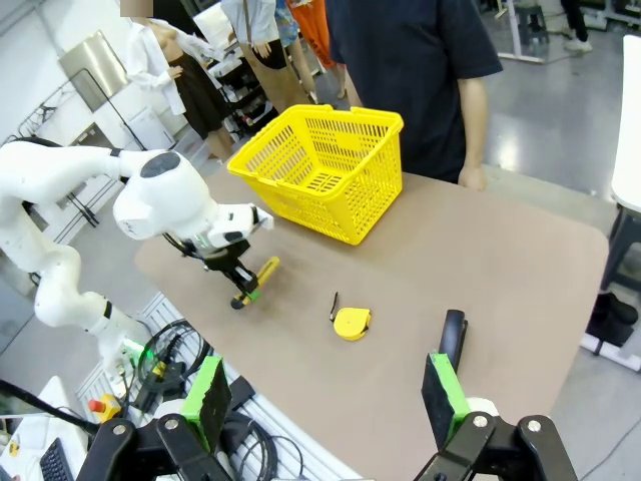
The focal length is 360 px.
Input: Can you tell how far pixel (169,131) is from the camera? Reply in plain English.
Output: It's 4.20 m away.
Input: How far off is pixel (19,299) from whoever took this picture? Reply in plain English.
Output: About 3.05 m.
Input: How far apart, point to point, are pixel (125,384) and pixel (19,299)? Reply in plain English.
Output: It comes to 3.56 m.
Input: distance from camera to pixel (561,101)? Reply in plain English.
Output: Pixel (561,101) sits about 2.15 m away.
Input: In three-dimensional space, how far apart are pixel (431,336) and pixel (95,184)? Reply in plain English.
Output: About 4.50 m, straight-line.
Input: So which is further, pixel (95,184) or pixel (257,255)? Reply in plain English.
Output: That would be pixel (95,184).
Input: I need the actual distance from pixel (257,255) to pixel (561,101), not the on-screen one. Reply in plain English.
Output: They're about 2.59 m apart.
Input: Say how much deeper pixel (125,384) sits than pixel (431,336). Reply in plain English.
Output: I'd say 0.30 m.
